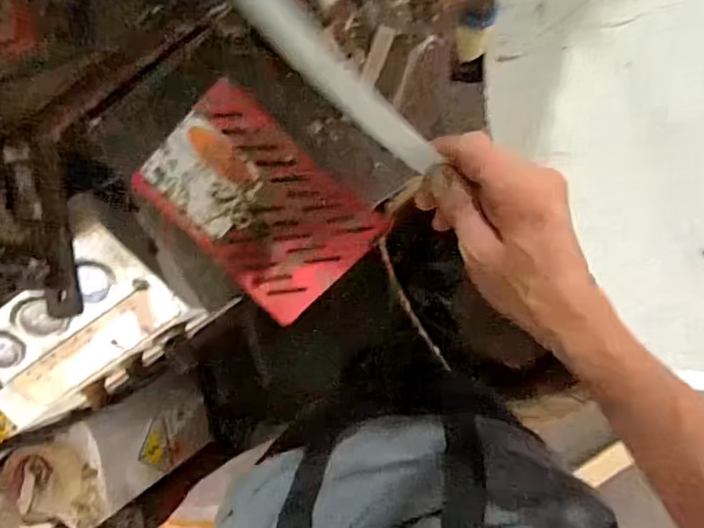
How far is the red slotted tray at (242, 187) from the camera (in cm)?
49.9
